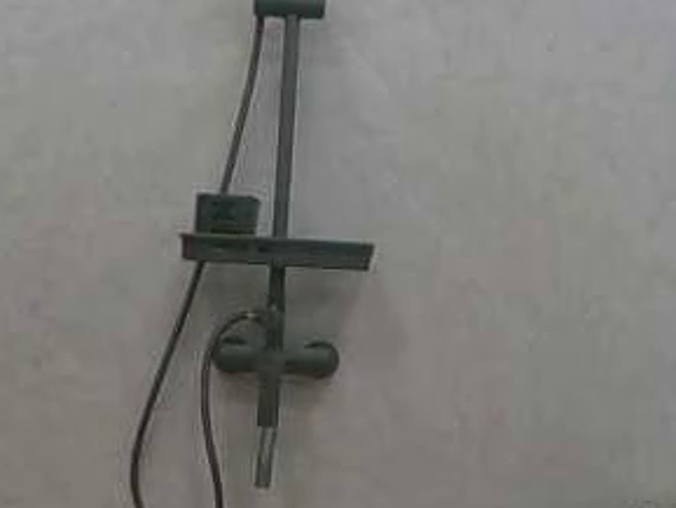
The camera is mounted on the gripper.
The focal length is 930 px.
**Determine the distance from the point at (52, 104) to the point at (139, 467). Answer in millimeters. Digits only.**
590

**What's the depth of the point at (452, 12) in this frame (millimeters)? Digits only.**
1452

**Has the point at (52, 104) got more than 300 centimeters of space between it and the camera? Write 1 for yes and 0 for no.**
0

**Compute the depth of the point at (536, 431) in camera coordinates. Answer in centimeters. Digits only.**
144.7

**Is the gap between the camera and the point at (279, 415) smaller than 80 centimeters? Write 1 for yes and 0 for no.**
0

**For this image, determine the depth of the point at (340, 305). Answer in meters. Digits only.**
1.450

